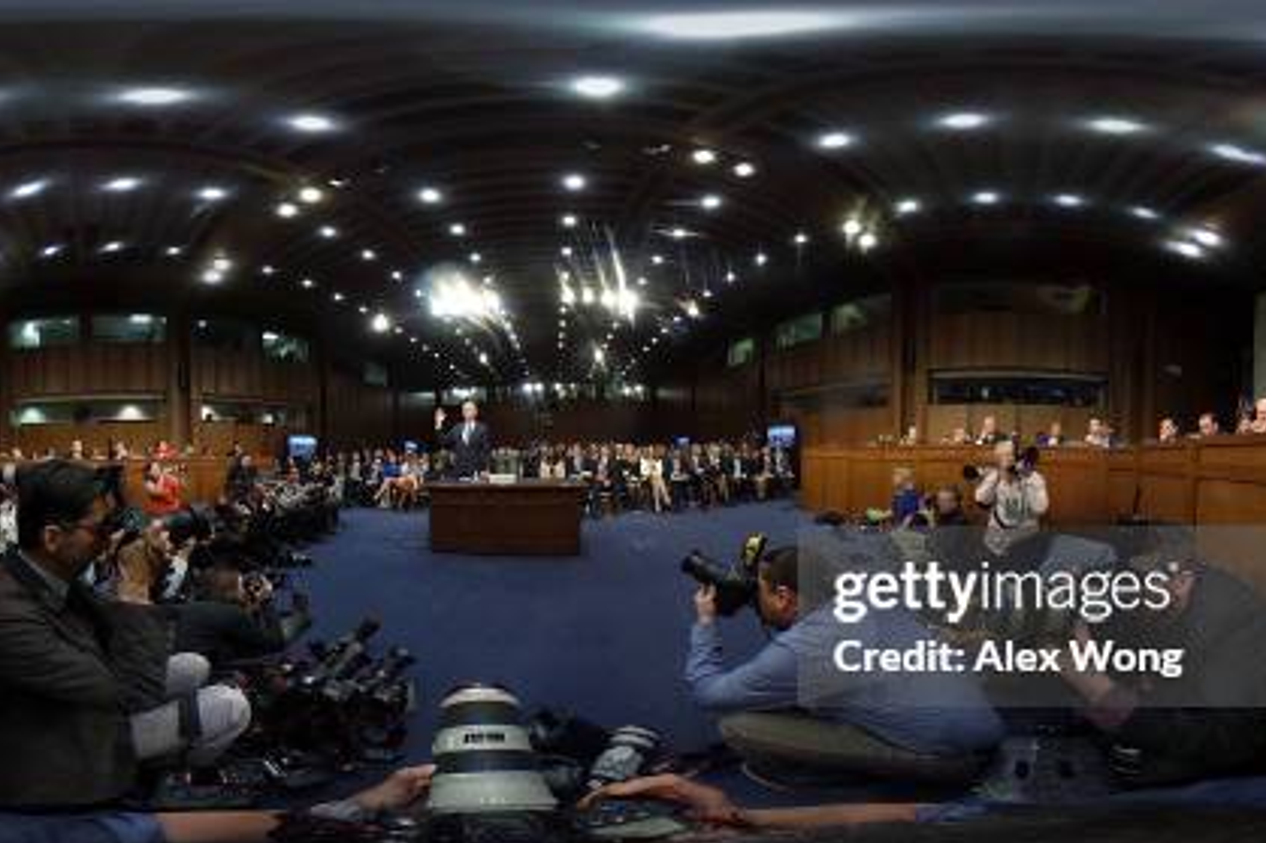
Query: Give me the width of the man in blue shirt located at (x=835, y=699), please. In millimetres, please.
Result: 463 mm
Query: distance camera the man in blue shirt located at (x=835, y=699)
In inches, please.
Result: 104.4 in
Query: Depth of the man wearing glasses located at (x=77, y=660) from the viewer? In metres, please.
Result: 2.734 m
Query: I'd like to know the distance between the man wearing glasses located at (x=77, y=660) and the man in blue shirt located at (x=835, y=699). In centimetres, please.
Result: 199.6 cm
